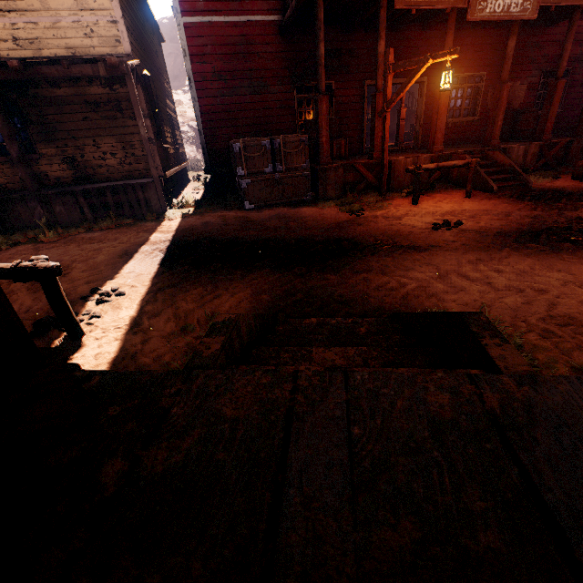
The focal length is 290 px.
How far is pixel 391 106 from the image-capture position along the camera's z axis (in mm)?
7066

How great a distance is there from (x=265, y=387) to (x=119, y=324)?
9.87 feet

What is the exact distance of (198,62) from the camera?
8883mm

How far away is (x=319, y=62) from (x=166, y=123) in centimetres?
821

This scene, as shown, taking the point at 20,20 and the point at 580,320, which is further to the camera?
the point at 20,20

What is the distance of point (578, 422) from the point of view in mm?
713

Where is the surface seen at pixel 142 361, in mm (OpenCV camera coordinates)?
(-1340, 627, 2623)

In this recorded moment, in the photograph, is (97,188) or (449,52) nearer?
(449,52)

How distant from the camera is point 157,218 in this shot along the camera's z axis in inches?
334

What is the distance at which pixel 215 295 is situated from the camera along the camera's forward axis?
12.3ft

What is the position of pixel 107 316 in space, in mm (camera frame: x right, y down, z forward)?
(-2199, 300, 3492)

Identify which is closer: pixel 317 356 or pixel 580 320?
pixel 317 356

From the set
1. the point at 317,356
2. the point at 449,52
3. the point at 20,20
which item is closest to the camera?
the point at 317,356

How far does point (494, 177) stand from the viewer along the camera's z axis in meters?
8.19

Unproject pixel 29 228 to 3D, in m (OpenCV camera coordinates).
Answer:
(-7.19, -1.74, 8.00)

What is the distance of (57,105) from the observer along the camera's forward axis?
8.47 metres

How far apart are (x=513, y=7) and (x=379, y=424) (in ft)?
36.8

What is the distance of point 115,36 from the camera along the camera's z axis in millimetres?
8133

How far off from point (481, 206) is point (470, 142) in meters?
7.35

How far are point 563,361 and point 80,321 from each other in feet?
15.4

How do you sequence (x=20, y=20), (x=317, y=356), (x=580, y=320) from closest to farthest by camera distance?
1. (x=317, y=356)
2. (x=580, y=320)
3. (x=20, y=20)

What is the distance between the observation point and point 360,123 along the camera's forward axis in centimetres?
1069

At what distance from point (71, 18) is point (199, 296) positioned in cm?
960
